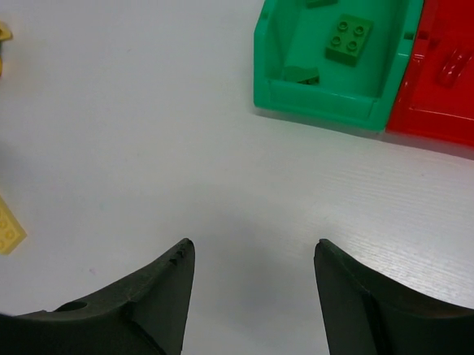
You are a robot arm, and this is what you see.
Operator: If you stood behind the camera looking the way it points, which hand would be on the side of the smaller green brick located at (349, 36): left or right?
Robot: right
Operator: If I poke the smaller green brick located at (349, 36) on its right side, will it slide toward the centre of the photo?
Robot: yes
